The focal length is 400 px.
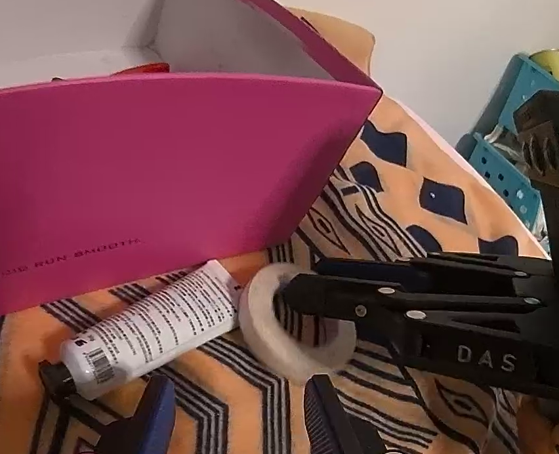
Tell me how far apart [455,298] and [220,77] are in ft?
0.380

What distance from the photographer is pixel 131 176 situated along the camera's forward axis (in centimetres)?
12.7

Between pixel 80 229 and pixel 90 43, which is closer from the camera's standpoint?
pixel 80 229

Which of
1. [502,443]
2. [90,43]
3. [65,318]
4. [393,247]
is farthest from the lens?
[90,43]

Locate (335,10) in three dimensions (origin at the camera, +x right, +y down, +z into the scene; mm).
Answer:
(73, -266, 441)

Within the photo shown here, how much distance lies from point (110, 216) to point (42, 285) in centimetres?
4.4

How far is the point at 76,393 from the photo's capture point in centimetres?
12.1

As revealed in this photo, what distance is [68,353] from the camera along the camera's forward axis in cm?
12.1

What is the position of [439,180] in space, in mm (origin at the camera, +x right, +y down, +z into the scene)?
(152, -47, 362)

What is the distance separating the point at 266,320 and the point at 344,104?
99 millimetres

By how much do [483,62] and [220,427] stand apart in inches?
30.49

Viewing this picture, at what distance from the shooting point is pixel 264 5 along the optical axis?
0.213 meters

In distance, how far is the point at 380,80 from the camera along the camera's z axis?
1.886 ft

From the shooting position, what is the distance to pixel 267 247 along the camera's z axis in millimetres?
223

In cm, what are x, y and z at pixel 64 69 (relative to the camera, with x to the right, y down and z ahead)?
(-16.4, -13.1, 27.1)

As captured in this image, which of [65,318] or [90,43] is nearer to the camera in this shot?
[65,318]

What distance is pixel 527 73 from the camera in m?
0.688

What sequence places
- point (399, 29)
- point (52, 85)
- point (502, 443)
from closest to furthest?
point (52, 85) → point (502, 443) → point (399, 29)

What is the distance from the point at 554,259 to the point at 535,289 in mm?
20

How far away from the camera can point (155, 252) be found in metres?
0.171

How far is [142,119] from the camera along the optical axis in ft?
0.367

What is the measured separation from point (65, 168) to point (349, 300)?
0.379 ft
